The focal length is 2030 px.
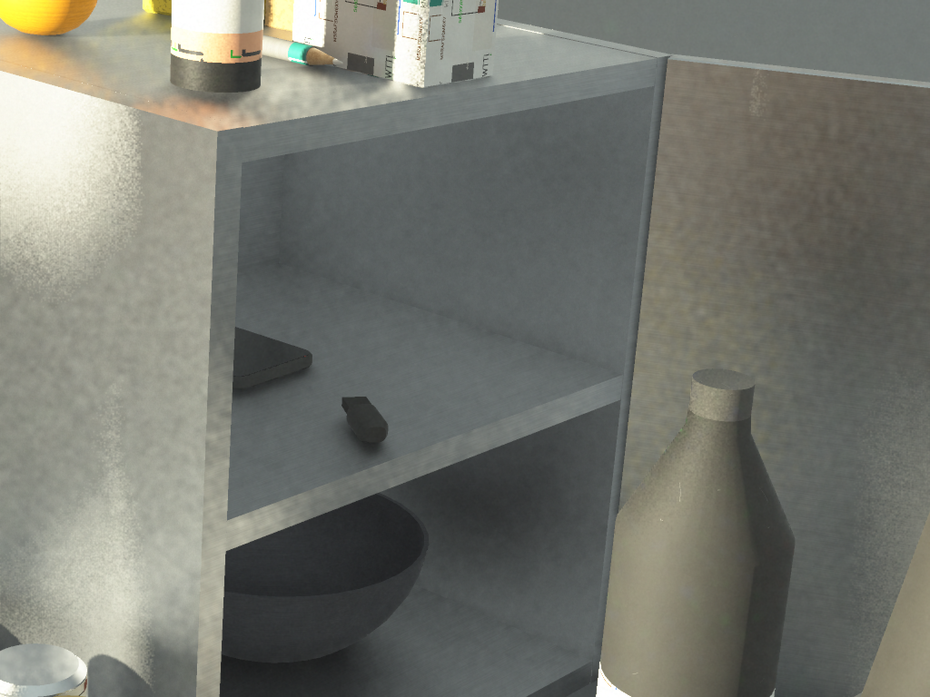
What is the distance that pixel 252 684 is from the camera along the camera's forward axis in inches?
49.44

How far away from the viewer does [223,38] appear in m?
1.000

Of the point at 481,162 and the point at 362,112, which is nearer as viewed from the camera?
the point at 362,112

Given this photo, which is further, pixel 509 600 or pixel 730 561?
pixel 509 600

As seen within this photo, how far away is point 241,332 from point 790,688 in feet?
1.381

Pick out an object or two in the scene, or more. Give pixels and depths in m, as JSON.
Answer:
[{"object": "bottle", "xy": [700, 561], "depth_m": 0.952}]

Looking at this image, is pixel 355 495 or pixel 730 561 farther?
pixel 355 495

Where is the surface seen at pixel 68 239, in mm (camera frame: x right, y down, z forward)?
(-197, -54, 1008)

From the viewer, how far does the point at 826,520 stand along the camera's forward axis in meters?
1.268

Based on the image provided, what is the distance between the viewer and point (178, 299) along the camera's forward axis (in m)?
0.966

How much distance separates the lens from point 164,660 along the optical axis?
1.028 m

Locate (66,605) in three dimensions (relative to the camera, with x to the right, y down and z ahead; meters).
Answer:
(-0.211, 0.136, 1.071)

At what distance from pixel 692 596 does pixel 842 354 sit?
324 mm

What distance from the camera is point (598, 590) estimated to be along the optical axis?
51.41 inches

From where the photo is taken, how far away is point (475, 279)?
51.92 inches

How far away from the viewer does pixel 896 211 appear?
1201 mm

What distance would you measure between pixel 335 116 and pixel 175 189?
9.0cm

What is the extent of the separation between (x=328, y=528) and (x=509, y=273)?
0.751 ft
